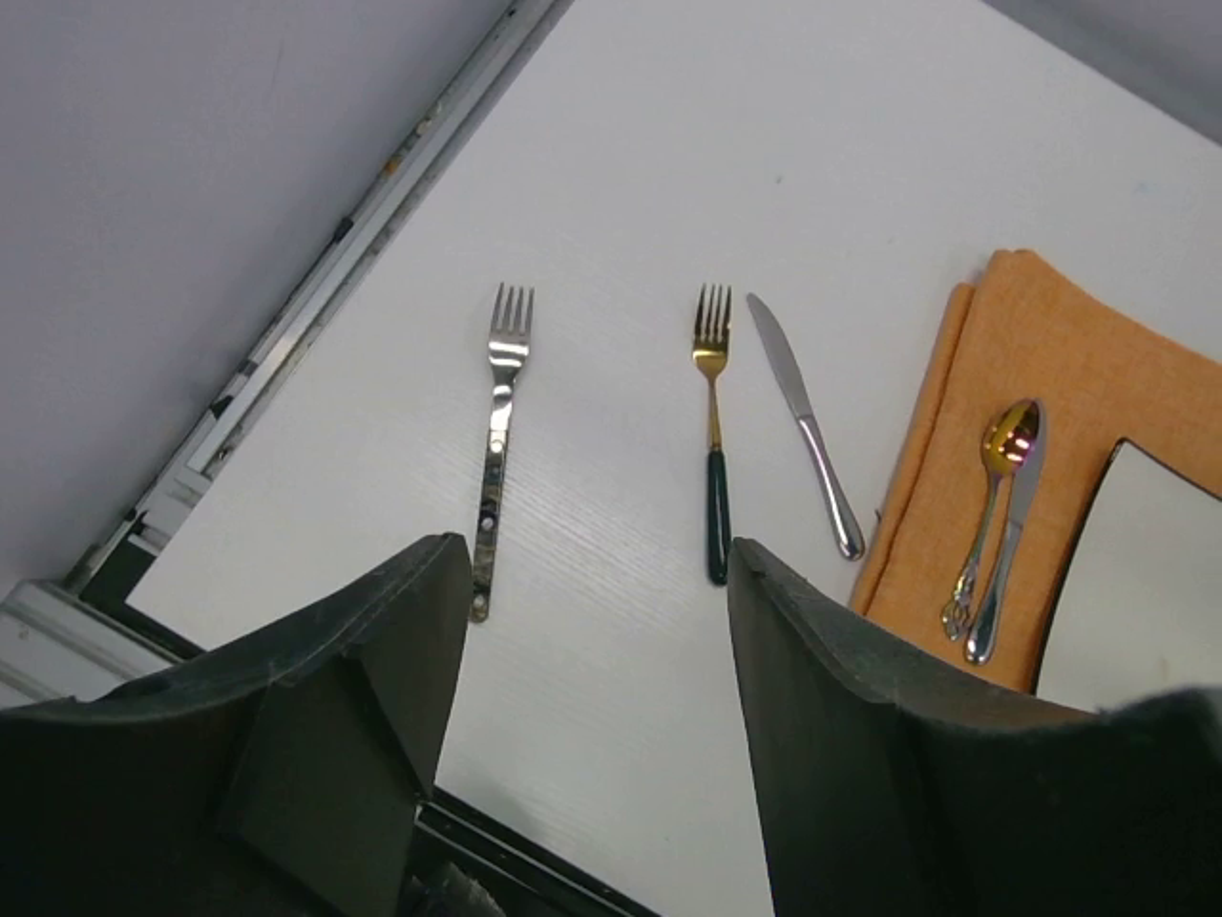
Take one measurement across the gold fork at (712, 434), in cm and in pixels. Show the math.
True span: about 19.6 cm
Opposite edges: (712, 285), (712, 579)
Apparent span = 579 - 285 = 294 px
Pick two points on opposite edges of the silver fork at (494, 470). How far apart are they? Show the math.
True span: about 21.2 cm
Opposite edges: (478, 622), (515, 288)
Apparent span = sqrt((515 - 478)^2 + (622 - 288)^2) = 336 px
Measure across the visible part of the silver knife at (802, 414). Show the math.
True span: about 18.2 cm
Opposite edges: (760, 300), (856, 558)
Apparent span = sqrt((856 - 760)^2 + (558 - 300)^2) = 275 px
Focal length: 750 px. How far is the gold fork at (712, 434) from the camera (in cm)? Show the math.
Depth = focal length * true span / apparent span = 750 * 19.6 / 294 = 50.0 cm
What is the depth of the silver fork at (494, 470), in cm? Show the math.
Depth = focal length * true span / apparent span = 750 * 21.2 / 336 = 47.3 cm
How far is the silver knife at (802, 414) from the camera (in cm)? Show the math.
Depth = focal length * true span / apparent span = 750 * 18.2 / 275 = 49.6 cm
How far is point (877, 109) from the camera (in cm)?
55.4
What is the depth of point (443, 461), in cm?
45.5
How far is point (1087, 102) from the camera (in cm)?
58.4
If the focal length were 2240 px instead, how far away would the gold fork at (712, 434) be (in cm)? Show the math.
Depth = focal length * true span / apparent span = 2240 * 19.6 / 294 = 149.3 cm
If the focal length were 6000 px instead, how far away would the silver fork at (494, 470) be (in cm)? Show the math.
Depth = focal length * true span / apparent span = 6000 * 21.2 / 336 = 378.6 cm
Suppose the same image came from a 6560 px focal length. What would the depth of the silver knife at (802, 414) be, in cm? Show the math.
Depth = focal length * true span / apparent span = 6560 * 18.2 / 275 = 434.2 cm
